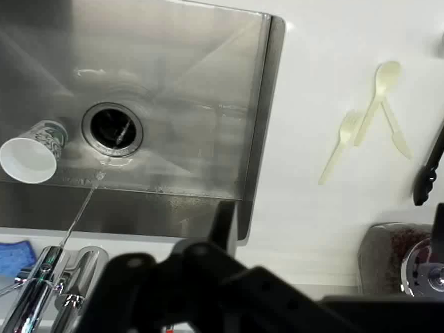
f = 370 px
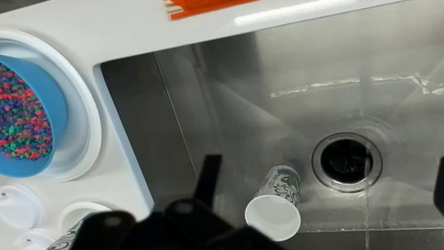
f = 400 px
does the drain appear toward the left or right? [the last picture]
Right.
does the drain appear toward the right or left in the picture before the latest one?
Left.
